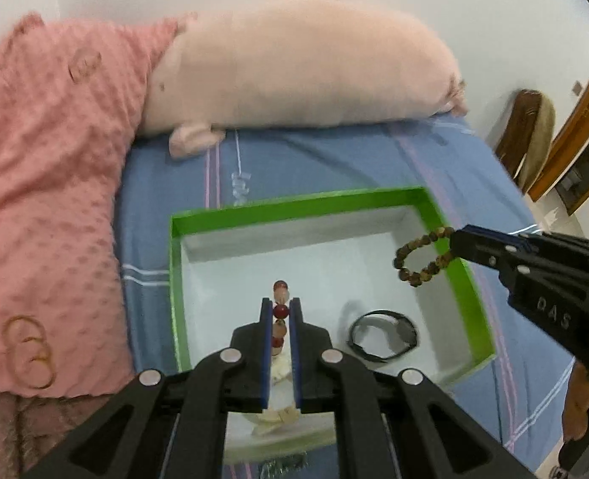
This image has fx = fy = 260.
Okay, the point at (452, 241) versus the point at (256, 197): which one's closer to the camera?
point at (452, 241)
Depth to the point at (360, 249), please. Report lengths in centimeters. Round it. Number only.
31
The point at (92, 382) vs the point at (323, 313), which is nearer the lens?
point at (92, 382)
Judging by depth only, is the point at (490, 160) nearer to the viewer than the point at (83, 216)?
No.
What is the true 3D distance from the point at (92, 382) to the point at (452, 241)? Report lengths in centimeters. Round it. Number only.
30
